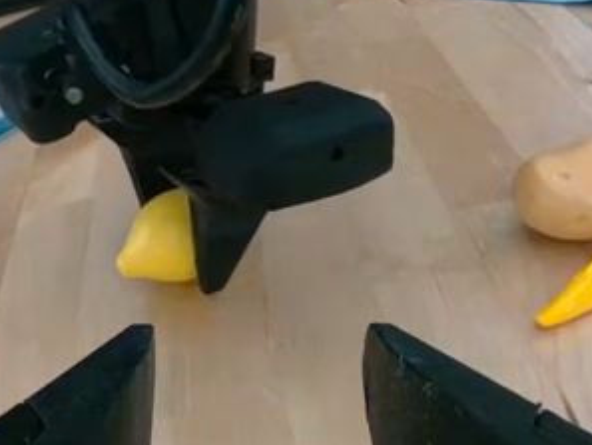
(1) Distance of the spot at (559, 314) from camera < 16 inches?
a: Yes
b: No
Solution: a
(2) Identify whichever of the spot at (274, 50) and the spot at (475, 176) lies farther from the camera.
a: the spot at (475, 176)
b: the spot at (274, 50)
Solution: b
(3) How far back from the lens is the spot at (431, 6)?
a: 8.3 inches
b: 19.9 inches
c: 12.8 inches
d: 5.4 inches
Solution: b
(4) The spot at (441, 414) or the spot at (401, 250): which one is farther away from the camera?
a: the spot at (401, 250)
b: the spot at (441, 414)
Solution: a
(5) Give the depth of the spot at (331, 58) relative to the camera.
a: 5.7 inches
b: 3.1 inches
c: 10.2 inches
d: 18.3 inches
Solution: d
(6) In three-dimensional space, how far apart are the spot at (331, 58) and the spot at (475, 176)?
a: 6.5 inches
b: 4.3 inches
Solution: a
